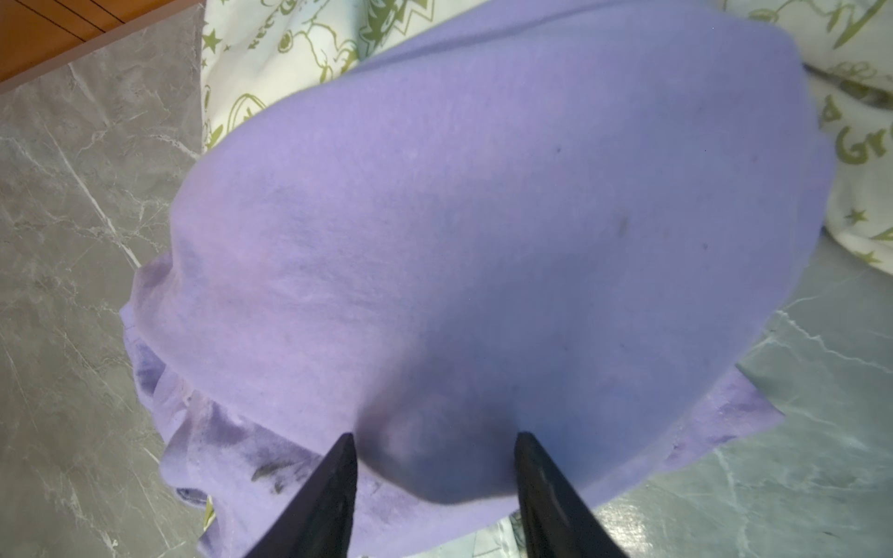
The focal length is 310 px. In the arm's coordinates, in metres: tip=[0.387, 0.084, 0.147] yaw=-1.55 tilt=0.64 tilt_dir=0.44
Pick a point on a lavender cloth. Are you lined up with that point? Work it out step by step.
Lavender cloth: at (630, 157)
Going straight down, the gripper lands at: (487, 367)
Offset right in the picture: about 0.067 m
Offset up in the picture: about 0.091 m
Picture right, in the arm's axes = (cos(yaw), sin(yaw)) = (cos(-1.55), sin(-1.55)) = (0.021, -1.000)
Picture up, in the arm's axes = (-sin(yaw), cos(yaw)) = (1.000, 0.021)
Move = offset right * picture right + offset up * picture up = 0.067 * (0.021, -1.000) + 0.091 * (1.000, 0.021) = (0.092, -0.065) m
Goal = tip + move = (0.387, 0.084) + (0.092, -0.065) = (0.479, 0.019) m
Distance to move = sqrt(0.092^2 + (-0.065)^2) = 0.113 m
Lined up (within 0.02 m)? 0.113 >= 0.02, so no
